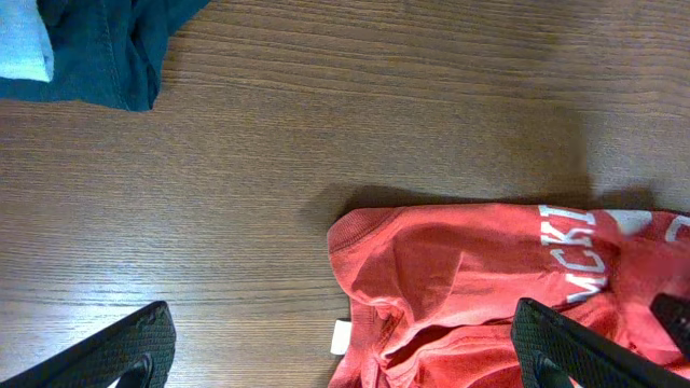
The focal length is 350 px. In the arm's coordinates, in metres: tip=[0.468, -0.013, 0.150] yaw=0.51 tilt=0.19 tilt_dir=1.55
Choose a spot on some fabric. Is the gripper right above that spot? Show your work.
Fabric: pixel (437, 264)
Going straight down, the gripper lands at: (324, 178)
Offset right in the picture ≈ 0.077 m
Offset up in the picture ≈ -0.057 m
Picture right, in the arm's axes = (cos(yaw), sin(yaw)) = (cos(0.51), sin(0.51)) = (0.873, 0.488)
Picture up, in the arm's axes = (-sin(yaw), cos(yaw)) = (-0.488, 0.873)
Move = offset right * picture right + offset up * picture up = 0.077 * (0.873, 0.488) + (-0.057) * (-0.488, 0.873) = (0.095, -0.012) m
Target = tip + move = (0.468, -0.013) + (0.095, -0.012) = (0.563, -0.025) m
Distance to move = sqrt(0.095^2 + (-0.012)^2) = 0.096 m
Lined up (within 0.02 m)? 0.096 >= 0.02, so no
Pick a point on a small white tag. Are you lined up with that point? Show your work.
Small white tag: pixel (343, 327)
Going straight down, the gripper lands at: (324, 178)
Offset right in the picture ≈ 0.015 m
Offset up in the picture ≈ -0.127 m
Picture right, in the arm's axes = (cos(yaw), sin(yaw)) = (cos(0.51), sin(0.51)) = (0.873, 0.488)
Picture up, in the arm's axes = (-sin(yaw), cos(yaw)) = (-0.488, 0.873)
Move = offset right * picture right + offset up * picture up = 0.015 * (0.873, 0.488) + (-0.127) * (-0.488, 0.873) = (0.075, -0.104) m
Target = tip + move = (0.468, -0.013) + (0.075, -0.104) = (0.543, -0.117) m
Distance to move = sqrt(0.075^2 + (-0.104)^2) = 0.128 m
Lined up (within 0.02 m)? 0.128 >= 0.02, so no
